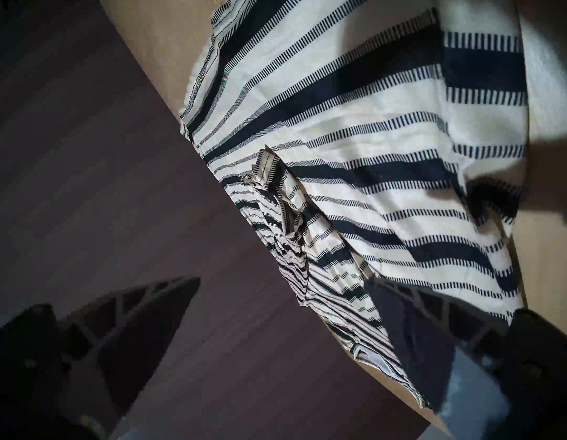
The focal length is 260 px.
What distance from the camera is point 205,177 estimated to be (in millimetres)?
1041

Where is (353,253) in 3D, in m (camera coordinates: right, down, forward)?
(0.067, 0.033, 0.245)

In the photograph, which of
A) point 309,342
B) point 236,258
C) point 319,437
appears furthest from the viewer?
point 319,437

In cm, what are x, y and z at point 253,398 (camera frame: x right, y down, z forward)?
(-17.0, 102.3, 139.7)

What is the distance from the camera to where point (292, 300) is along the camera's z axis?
137.3 centimetres

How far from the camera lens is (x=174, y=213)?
101.3 centimetres

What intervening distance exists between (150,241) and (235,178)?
72.7 centimetres

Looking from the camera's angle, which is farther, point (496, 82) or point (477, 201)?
point (477, 201)

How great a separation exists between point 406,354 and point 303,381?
1.752 meters

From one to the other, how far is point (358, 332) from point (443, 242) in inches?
16.26

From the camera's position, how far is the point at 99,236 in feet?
2.953

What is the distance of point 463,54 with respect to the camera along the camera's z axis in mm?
66

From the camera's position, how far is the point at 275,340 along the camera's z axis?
1376 mm

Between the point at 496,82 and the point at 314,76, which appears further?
the point at 314,76

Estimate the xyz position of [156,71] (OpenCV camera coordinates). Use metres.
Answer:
(-0.218, -0.253, 0.396)

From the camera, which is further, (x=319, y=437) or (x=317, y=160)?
(x=319, y=437)

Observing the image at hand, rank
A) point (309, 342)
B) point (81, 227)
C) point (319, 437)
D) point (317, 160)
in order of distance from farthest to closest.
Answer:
point (319, 437) → point (309, 342) → point (81, 227) → point (317, 160)

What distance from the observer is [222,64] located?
7.00 inches

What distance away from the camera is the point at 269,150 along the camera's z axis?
0.838ft

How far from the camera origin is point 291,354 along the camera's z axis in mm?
1448

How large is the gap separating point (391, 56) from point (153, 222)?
105.2 centimetres

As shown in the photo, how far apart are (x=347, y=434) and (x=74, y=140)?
2.705 m

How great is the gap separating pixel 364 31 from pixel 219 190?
3.372ft
